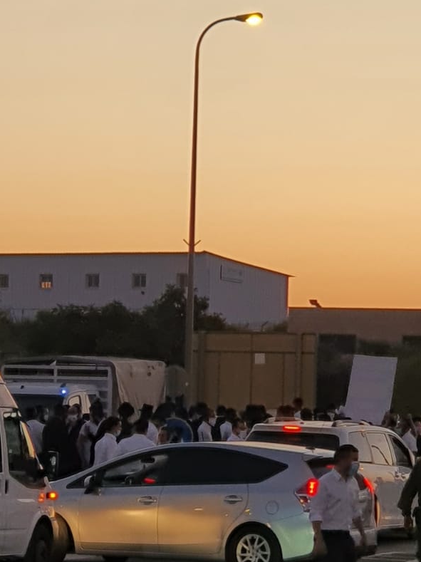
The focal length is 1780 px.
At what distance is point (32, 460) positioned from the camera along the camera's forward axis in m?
19.8

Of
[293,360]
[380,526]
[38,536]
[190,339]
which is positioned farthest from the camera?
[293,360]

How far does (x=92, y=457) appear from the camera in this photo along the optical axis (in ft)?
95.5

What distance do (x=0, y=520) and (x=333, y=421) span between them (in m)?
9.49

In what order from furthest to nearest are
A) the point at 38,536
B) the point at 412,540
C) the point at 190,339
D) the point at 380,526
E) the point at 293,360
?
1. the point at 293,360
2. the point at 190,339
3. the point at 412,540
4. the point at 380,526
5. the point at 38,536

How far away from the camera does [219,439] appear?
104ft

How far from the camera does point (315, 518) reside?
15.4 metres

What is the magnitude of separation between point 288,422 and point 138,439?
6.94 feet

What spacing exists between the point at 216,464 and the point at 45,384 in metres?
18.9

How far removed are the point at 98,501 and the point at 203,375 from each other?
87.5 ft

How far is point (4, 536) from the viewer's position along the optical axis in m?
18.9

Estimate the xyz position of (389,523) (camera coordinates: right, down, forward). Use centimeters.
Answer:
(249, 339, 2468)

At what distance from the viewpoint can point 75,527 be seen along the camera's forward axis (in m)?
21.7

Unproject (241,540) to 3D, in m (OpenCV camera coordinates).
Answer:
(0.37, 3.07, 20.91)

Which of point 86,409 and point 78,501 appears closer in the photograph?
point 78,501

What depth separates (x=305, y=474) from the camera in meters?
21.0

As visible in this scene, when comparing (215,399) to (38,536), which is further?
(215,399)

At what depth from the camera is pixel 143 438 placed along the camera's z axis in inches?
982

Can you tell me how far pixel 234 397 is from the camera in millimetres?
47599

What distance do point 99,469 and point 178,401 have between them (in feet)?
55.0

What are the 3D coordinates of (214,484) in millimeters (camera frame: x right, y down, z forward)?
(41, 2418, 21154)

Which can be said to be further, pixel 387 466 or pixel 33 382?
pixel 33 382

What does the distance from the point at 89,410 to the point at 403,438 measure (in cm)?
719
